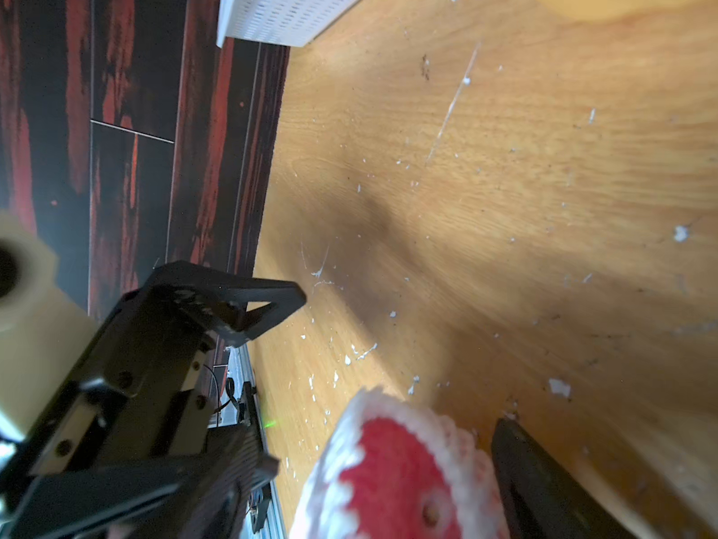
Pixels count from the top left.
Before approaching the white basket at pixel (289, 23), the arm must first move 8.9 centimetres to the left and 16.2 centimetres up.
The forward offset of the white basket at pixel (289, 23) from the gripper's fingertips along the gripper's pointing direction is 33.6 centimetres.
